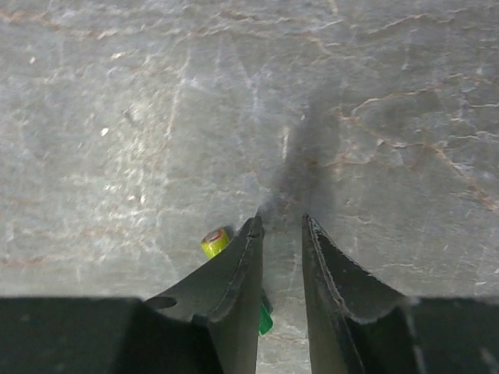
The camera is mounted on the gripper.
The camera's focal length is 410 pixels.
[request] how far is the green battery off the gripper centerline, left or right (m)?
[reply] 0.027 left
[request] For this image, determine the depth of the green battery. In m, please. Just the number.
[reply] 0.154
